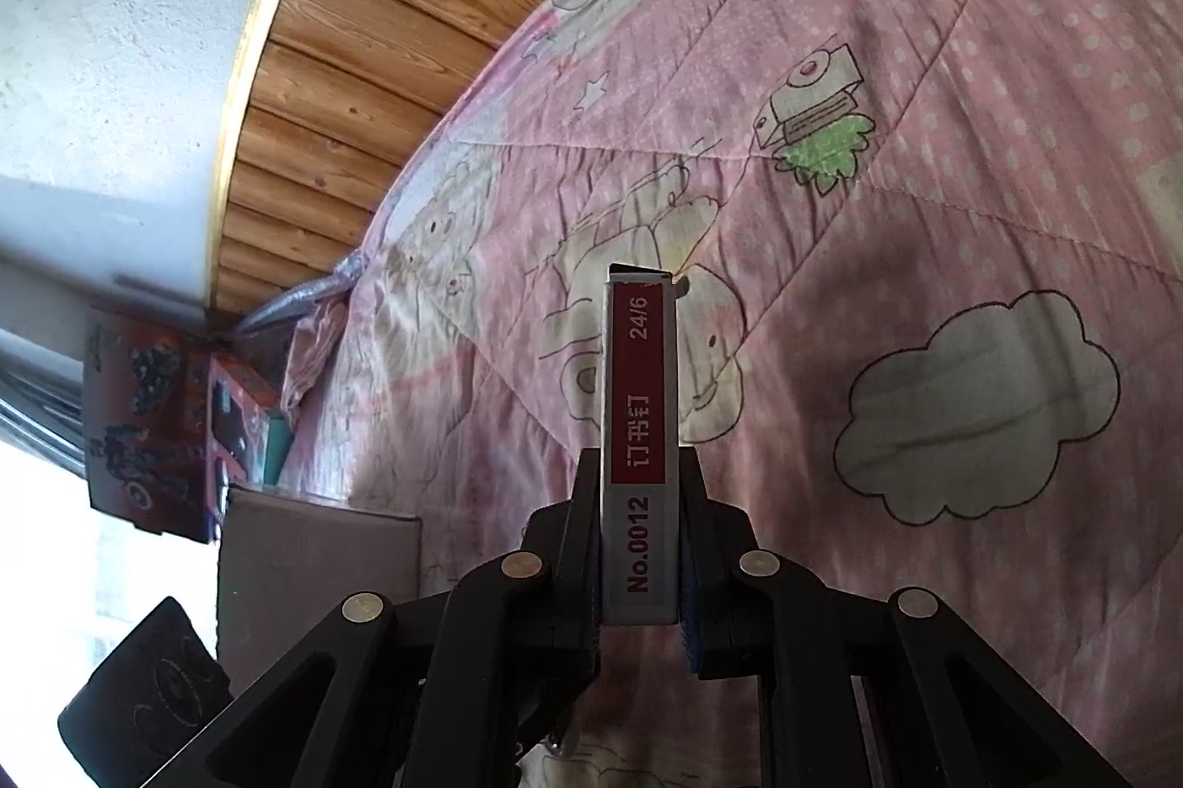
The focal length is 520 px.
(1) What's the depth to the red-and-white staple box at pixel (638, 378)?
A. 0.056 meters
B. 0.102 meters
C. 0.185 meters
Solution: B. 0.102 meters
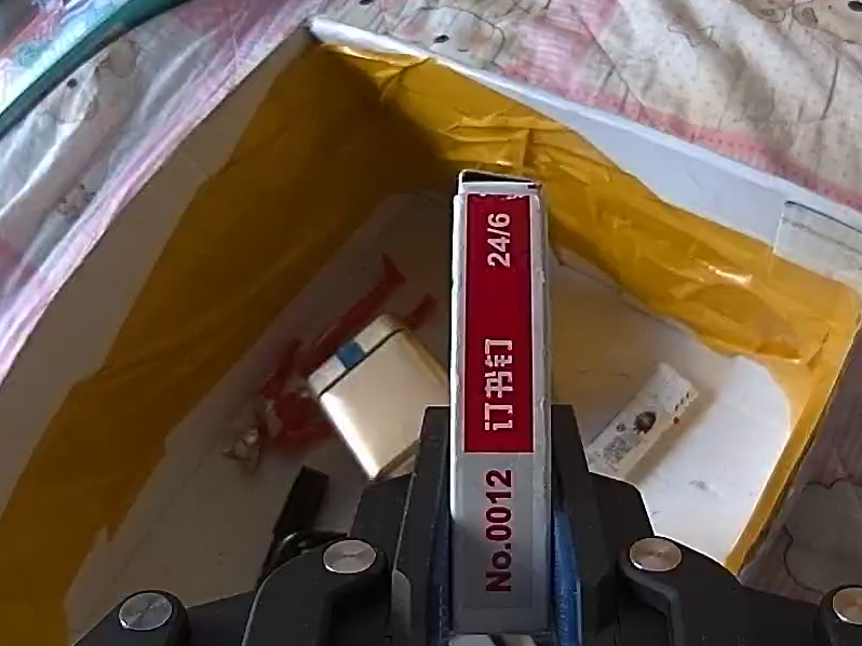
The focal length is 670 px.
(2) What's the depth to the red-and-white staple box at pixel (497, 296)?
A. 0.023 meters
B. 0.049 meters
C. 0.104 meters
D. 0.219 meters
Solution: C. 0.104 meters
